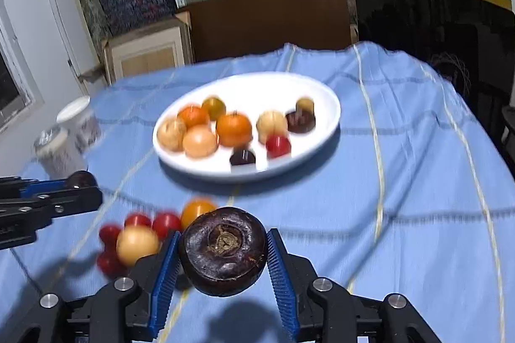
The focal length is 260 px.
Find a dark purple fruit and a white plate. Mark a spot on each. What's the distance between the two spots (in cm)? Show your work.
Dark purple fruit: at (222, 248), depth ≈ 10.9 cm
White plate: at (248, 93), depth ≈ 42.5 cm
Difference across the image ≈ 17.0 cm
Depth difference = 42.5 - 10.9 = 31.6 cm
Distance = √(difference across the image² + depth difference²) = √(17.0² + 31.6²) = 35.9 cm
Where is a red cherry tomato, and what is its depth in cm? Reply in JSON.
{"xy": [164, 222], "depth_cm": 23.6}
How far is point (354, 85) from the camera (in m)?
0.40
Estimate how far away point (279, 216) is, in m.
0.24
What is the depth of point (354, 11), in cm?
94.2
